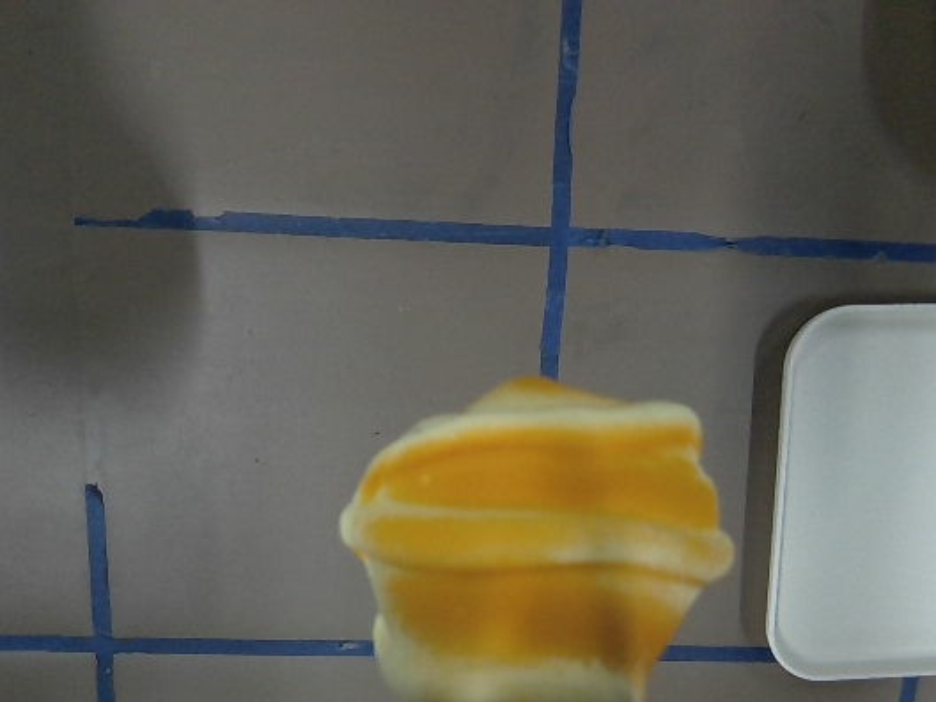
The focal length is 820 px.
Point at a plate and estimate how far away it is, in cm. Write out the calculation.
Location: (897, 509)
Edge pixels: (893, 305), (893, 676)
Size in pixels = 676 − 305 = 371 px
Real size ≈ 22.2 cm
Depth = focal length × real size / size in pixels = 820 × 22.2 / 371 = 49.1 cm
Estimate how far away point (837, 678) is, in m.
0.484
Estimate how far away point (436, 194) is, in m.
0.418
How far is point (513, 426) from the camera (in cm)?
14.3
